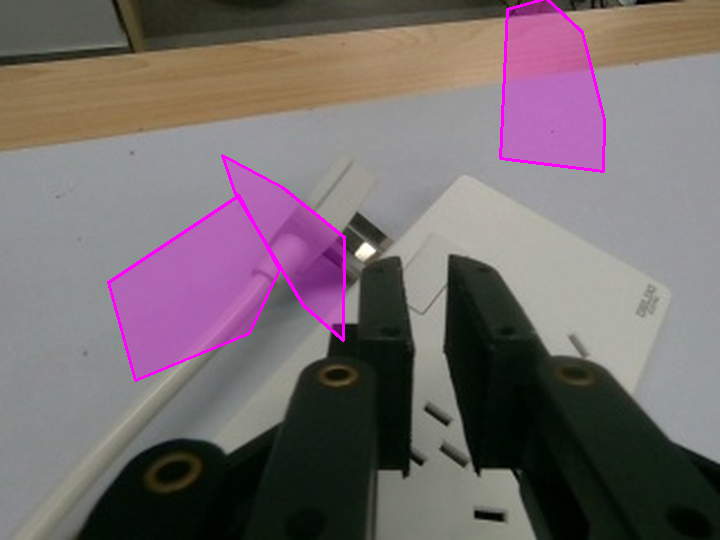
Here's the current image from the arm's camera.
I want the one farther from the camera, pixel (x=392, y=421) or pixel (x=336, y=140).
Pixel (x=336, y=140)
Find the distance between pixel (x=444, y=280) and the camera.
0.154 m
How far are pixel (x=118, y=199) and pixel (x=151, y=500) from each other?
0.166 m
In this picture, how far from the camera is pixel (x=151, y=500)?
0.055 m
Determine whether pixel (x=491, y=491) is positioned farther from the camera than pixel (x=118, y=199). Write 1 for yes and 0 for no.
0
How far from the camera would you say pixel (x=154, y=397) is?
0.129 m
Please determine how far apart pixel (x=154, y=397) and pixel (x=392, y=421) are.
0.077 m
